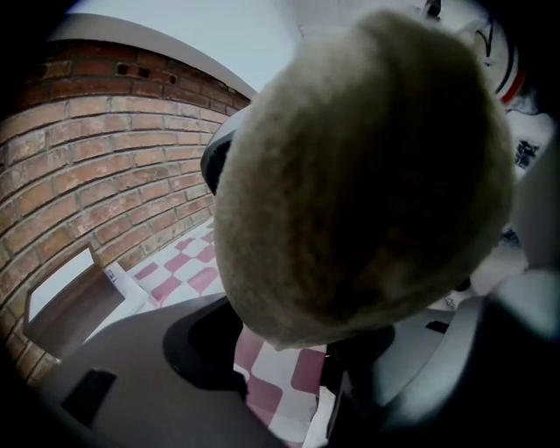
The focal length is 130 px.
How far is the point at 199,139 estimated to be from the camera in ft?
1.530

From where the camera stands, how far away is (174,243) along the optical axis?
0.447 m

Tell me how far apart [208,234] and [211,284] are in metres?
0.258

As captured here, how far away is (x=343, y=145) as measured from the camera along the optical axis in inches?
1.58

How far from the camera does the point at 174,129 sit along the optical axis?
1.122 feet

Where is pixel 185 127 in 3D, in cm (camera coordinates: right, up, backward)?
(-36.7, 39.0, -38.2)

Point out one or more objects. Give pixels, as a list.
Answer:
- case (368, 176)

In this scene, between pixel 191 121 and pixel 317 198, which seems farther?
pixel 191 121

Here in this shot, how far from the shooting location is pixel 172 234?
0.456 metres

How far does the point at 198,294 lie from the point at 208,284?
0.127 ft

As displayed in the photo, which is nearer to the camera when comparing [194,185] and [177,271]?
[177,271]

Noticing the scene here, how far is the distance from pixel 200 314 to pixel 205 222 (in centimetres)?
63.2

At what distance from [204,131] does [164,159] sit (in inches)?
9.34

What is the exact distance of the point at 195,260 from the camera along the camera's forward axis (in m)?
0.389

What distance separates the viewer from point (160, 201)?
1.247 feet

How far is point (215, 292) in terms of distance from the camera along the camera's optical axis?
30.0 centimetres

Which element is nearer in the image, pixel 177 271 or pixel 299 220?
pixel 299 220

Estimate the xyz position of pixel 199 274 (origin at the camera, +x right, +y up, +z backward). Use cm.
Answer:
(-23.7, -14.2, -34.4)
